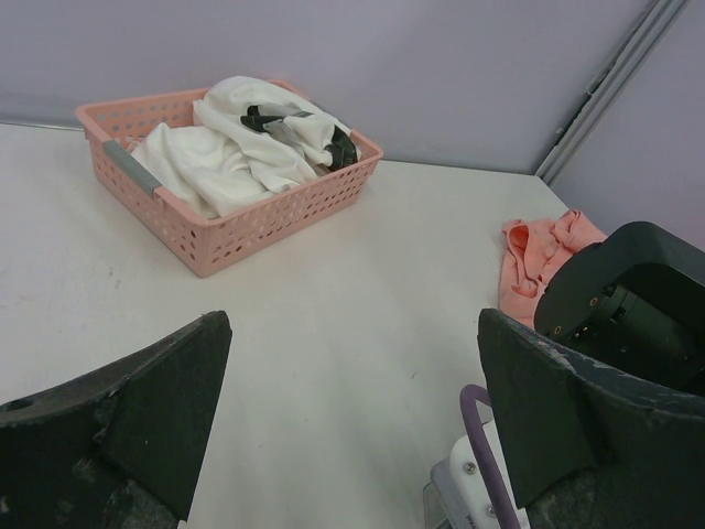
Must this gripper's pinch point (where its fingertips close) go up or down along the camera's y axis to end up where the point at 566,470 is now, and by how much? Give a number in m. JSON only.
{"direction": "down", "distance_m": 0.023}

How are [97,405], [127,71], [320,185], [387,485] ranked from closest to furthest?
1. [97,405]
2. [387,485]
3. [320,185]
4. [127,71]

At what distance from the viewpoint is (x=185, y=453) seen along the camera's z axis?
0.355 ft

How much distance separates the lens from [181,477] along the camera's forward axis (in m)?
0.11

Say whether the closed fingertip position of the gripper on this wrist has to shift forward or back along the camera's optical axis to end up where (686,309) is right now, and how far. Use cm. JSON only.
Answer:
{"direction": "forward", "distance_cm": 2.2}

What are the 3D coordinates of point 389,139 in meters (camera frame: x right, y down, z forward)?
(0.053, -0.218, 0.754)

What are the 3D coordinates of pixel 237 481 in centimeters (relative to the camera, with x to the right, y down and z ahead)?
(-9.0, 16.0, 31.4)

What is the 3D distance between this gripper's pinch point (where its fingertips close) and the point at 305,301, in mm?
310

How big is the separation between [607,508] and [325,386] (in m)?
0.33

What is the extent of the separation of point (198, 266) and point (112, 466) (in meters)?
0.36

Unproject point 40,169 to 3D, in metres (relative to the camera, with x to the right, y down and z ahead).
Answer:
(-0.349, -0.103, 0.464)

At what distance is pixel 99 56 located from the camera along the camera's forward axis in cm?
51.2

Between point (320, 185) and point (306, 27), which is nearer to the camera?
point (320, 185)

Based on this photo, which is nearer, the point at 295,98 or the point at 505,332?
the point at 505,332

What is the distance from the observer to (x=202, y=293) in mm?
419

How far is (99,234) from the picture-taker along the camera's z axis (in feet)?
1.41

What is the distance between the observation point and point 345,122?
0.70 metres

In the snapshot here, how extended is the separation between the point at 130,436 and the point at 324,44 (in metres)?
0.61

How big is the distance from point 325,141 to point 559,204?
521 mm

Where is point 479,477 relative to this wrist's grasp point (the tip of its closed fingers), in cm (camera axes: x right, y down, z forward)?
(5.8, 7.9, 4.6)

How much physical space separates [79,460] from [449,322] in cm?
46.1

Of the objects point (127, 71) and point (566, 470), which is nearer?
point (566, 470)

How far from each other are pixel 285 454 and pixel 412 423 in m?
0.12

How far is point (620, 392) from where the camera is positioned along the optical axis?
7.7 cm

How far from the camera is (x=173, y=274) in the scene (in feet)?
1.39

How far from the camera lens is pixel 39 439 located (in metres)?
0.06

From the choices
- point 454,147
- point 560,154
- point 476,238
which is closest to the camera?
point 476,238
